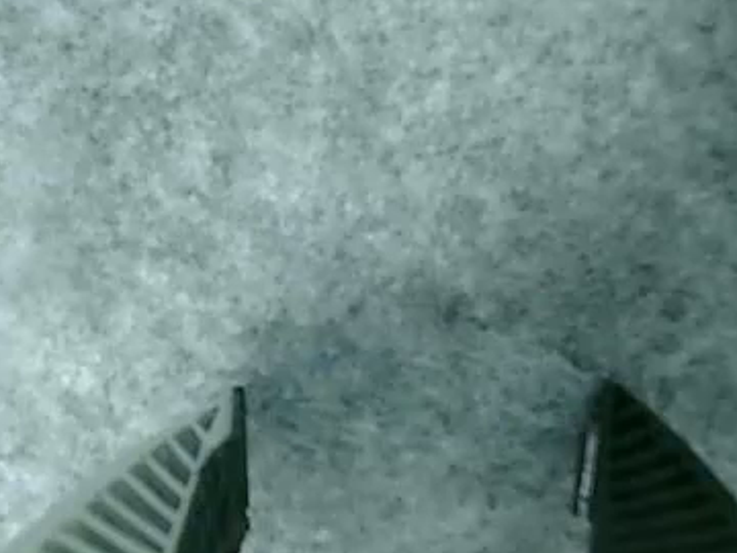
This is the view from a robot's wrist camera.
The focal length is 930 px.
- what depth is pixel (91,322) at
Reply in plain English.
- Roughly 120 millimetres.
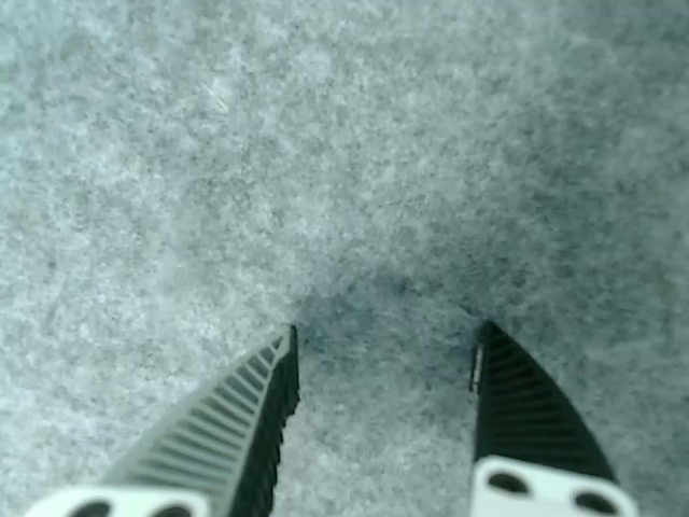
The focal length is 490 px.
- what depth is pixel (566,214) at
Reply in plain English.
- Roughly 112 millimetres.
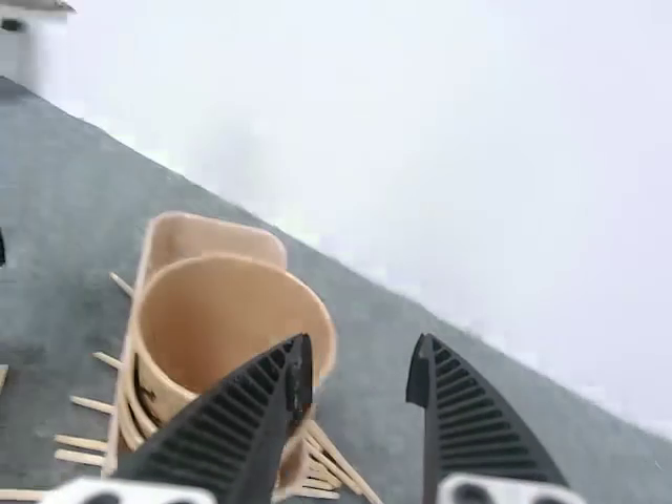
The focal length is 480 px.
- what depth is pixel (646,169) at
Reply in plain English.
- Roughly 430 millimetres.
